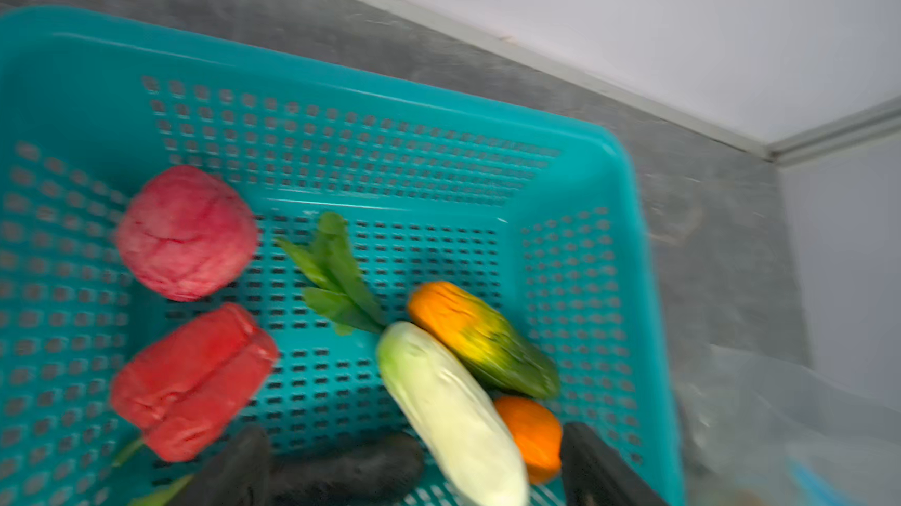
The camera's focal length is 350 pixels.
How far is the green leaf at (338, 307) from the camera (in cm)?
23.6
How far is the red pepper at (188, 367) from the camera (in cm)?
17.0
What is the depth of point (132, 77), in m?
0.160
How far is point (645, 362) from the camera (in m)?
0.228
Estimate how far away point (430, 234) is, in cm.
29.9
